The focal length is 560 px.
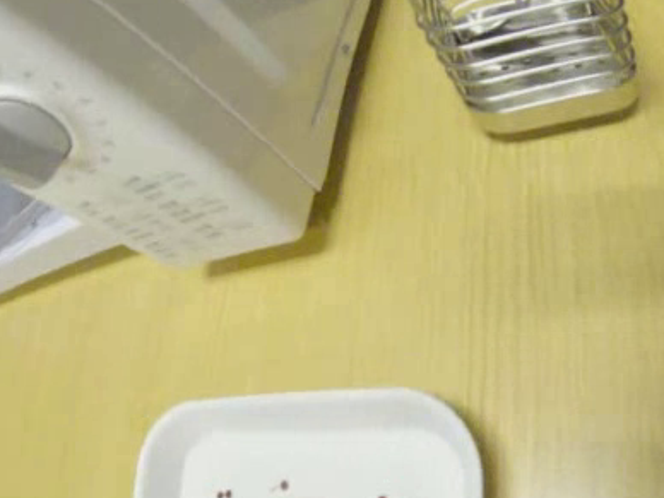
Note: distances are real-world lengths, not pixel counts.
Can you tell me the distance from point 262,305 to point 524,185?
125 millimetres

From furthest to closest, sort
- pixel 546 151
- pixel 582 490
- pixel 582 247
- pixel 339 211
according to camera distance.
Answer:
pixel 339 211, pixel 546 151, pixel 582 247, pixel 582 490

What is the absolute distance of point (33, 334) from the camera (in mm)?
361

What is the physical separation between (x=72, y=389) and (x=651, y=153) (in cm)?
33.0

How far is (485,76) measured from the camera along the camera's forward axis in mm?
202

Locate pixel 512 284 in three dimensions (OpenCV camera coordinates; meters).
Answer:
(0.063, 0.013, 0.186)

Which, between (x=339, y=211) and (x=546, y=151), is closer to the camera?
(x=546, y=151)

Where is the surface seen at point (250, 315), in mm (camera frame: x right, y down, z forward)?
(-37, 33, 243)

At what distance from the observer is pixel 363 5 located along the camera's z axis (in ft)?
1.041

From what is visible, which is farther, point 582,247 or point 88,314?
point 88,314

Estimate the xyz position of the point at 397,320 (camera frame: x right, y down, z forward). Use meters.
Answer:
(0.024, 0.030, 0.202)

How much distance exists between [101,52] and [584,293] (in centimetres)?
17.6

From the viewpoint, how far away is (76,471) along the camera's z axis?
26.2 centimetres

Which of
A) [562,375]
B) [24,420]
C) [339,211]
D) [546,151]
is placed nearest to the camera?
[562,375]

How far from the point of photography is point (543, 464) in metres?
0.147

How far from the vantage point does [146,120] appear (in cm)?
16.1

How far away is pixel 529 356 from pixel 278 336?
4.18 inches

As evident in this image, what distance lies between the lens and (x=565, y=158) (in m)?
0.203

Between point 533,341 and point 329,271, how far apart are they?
9.4 cm

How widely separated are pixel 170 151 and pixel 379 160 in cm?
10.9

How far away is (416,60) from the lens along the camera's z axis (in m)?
0.285

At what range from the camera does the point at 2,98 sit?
0.456 feet

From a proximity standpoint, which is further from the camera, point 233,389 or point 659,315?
point 233,389
